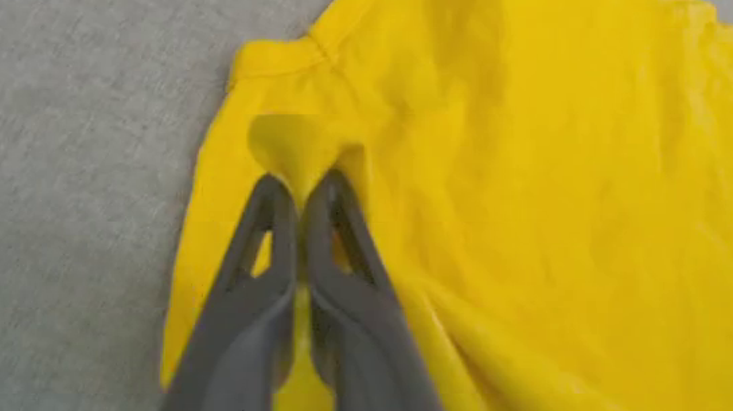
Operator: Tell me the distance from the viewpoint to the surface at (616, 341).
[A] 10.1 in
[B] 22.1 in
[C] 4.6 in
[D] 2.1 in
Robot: A
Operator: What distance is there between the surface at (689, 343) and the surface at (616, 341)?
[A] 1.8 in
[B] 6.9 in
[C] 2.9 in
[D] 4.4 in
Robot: A
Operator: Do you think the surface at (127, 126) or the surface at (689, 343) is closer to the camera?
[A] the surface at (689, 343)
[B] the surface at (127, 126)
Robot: B
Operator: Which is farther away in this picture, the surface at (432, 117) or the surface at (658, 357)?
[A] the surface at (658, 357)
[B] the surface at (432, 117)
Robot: A
